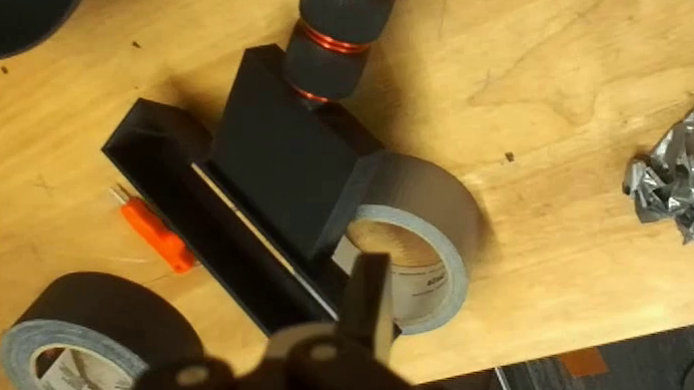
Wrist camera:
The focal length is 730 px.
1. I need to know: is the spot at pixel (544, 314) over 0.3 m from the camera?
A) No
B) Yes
B
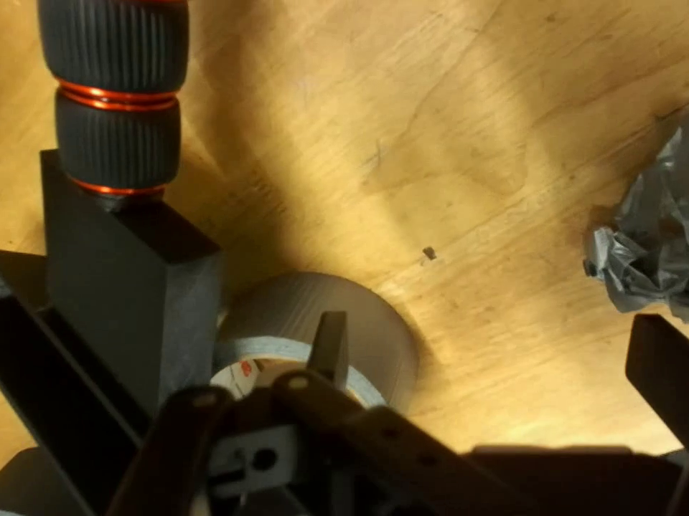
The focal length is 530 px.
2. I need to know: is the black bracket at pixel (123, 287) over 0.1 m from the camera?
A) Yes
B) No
A
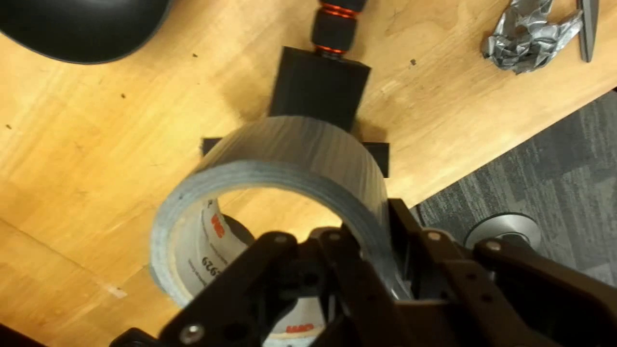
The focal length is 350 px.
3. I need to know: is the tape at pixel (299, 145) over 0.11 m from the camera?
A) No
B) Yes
B
